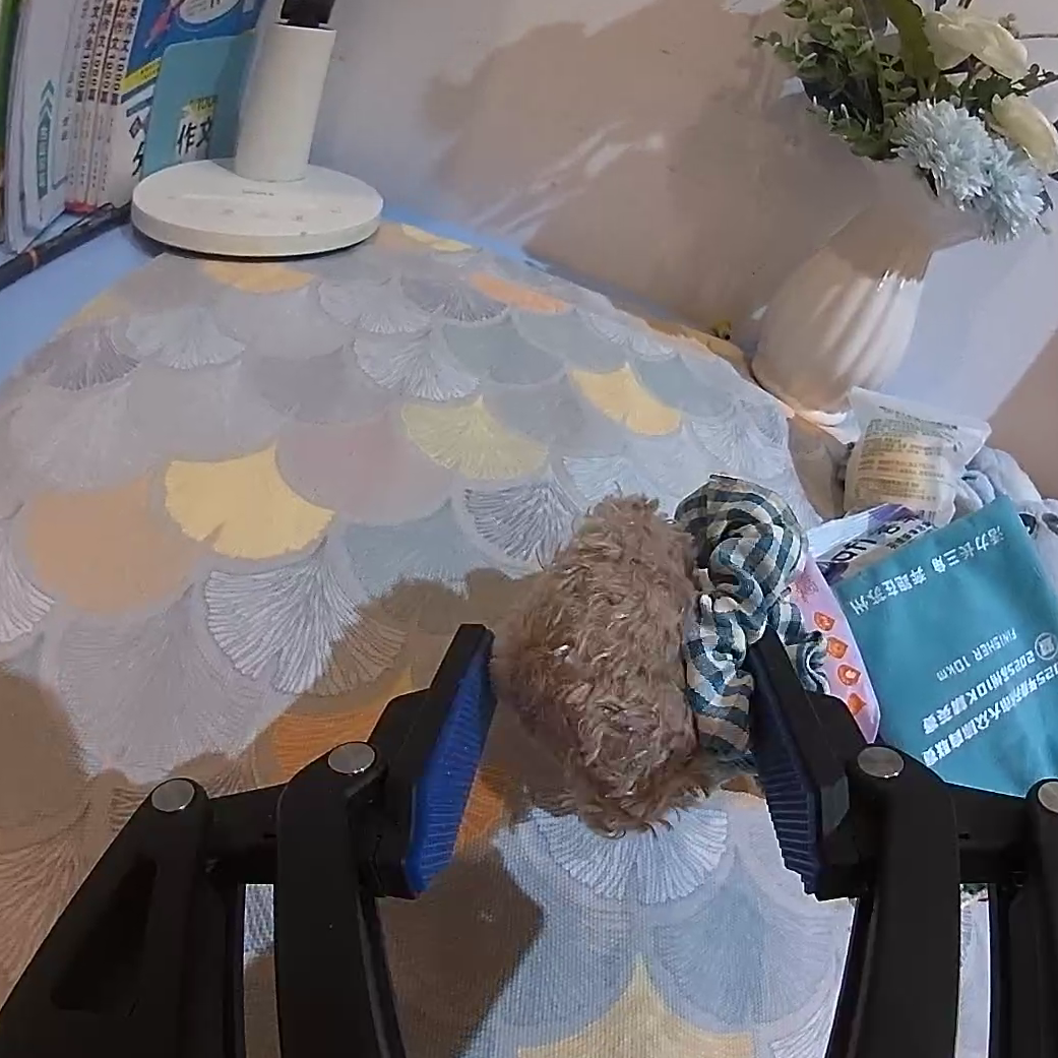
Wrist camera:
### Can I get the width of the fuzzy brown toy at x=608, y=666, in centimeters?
3

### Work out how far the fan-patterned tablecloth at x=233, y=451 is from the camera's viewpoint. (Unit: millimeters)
171

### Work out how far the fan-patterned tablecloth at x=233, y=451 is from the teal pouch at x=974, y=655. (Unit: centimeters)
24

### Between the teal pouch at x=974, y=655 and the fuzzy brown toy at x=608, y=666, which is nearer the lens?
fuzzy brown toy

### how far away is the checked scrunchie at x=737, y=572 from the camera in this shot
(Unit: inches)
5

